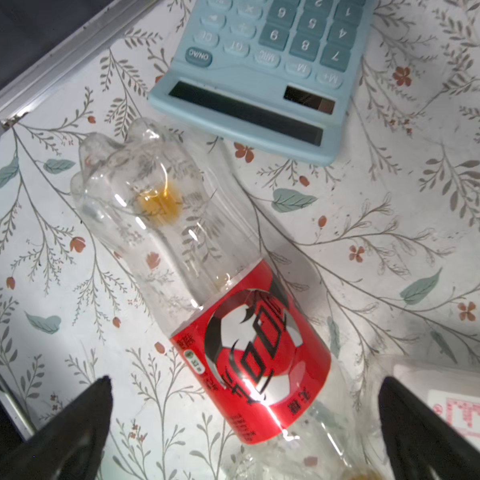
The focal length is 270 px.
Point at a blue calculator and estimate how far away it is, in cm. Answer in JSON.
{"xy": [258, 81], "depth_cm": 17.5}
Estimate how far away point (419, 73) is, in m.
0.20
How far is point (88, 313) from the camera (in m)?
0.20
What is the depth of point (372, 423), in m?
0.19
